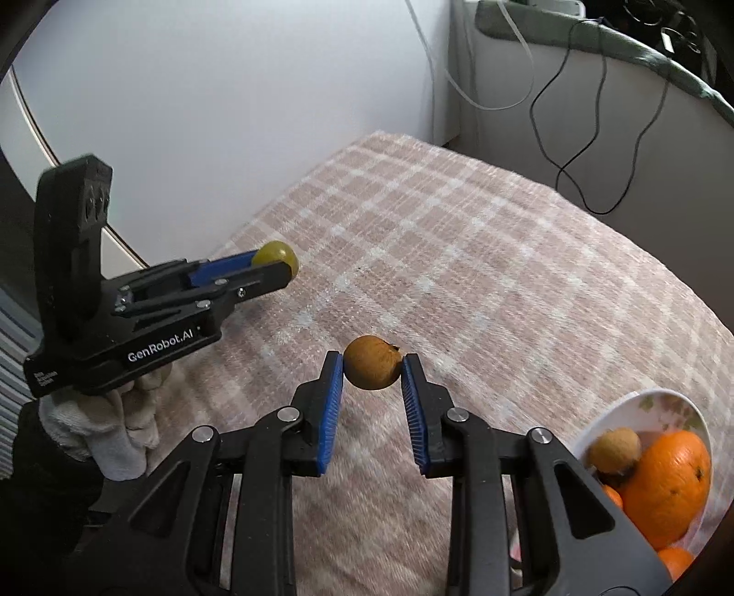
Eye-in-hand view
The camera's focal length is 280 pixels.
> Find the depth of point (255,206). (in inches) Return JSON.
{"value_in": 13}
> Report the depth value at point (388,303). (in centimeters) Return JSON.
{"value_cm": 20}
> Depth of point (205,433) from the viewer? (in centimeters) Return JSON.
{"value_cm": 6}
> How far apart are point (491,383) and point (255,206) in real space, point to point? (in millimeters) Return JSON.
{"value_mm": 314}
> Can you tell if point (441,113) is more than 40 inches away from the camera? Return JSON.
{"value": false}
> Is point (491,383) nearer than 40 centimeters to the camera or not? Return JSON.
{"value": true}
